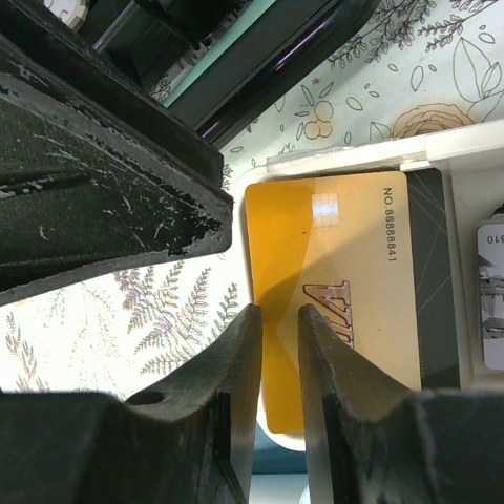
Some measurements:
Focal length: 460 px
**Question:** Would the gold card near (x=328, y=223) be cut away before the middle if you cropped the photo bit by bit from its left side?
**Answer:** no

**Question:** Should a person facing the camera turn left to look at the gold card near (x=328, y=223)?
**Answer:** yes

